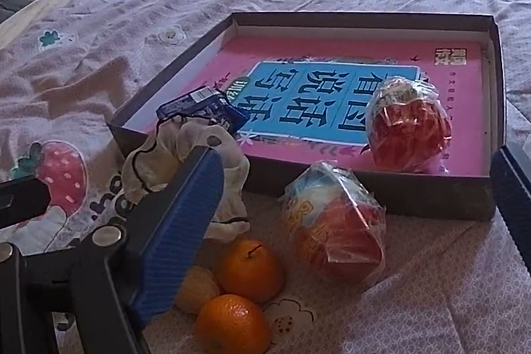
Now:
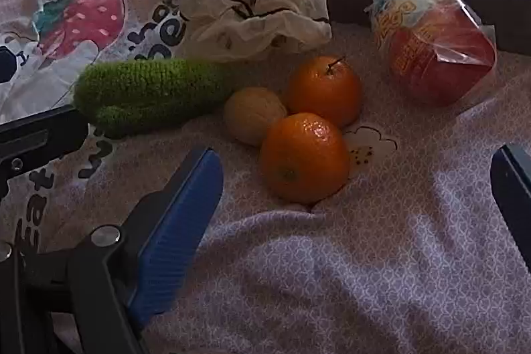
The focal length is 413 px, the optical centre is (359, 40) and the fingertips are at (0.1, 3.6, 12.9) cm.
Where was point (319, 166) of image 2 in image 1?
[241, 340]
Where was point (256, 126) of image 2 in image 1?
[192, 301]
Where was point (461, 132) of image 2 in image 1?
[365, 308]
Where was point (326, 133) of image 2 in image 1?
[245, 314]
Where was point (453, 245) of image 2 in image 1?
out of view
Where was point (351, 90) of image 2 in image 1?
[270, 271]
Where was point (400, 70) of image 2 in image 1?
[304, 260]
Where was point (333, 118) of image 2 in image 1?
[255, 297]
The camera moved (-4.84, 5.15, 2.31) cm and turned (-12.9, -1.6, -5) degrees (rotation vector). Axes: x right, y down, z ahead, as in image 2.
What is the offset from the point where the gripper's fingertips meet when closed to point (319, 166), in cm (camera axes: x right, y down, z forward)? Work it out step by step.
Same point in image 1: (241, 340)
Lens distortion: too large to triangulate
Estimated depth ≈ 16.2 cm
Right of the camera ≈ -1.6 cm
Down from the camera ≈ 5.1 cm
Offset = (right, down, depth) - fingertips = (-1.6, 5.1, 16.2) - (0.1, 3.6, 12.9) = (-1.7, 1.5, 3.3) cm
Would closing now pinch that exact spot? no
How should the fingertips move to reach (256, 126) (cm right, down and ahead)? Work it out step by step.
Same point in image 1: (192, 301)
Lens distortion: too large to triangulate
Estimated depth ≈ 18.6 cm
Right of the camera ≈ -4.8 cm
Down from the camera ≈ 4.0 cm
Offset = (right, down, depth) - fingertips = (-4.8, 4.0, 18.6) - (0.1, 3.6, 12.9) = (-4.9, 0.4, 5.7) cm
Would closing now pinch that exact spot? no
